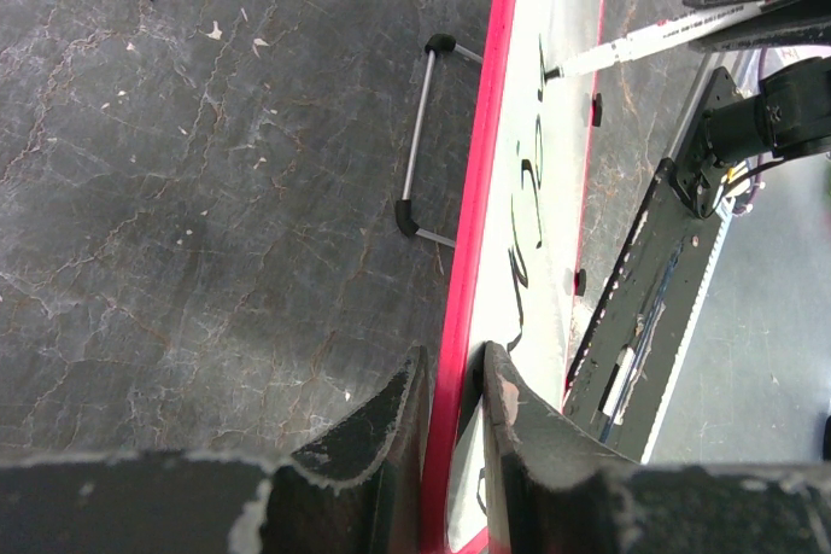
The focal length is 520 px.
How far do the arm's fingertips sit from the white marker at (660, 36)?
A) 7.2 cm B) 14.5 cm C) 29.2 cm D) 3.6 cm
B) 14.5 cm
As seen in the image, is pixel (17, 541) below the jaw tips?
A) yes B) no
A) yes
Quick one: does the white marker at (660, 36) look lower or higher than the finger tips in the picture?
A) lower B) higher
B) higher
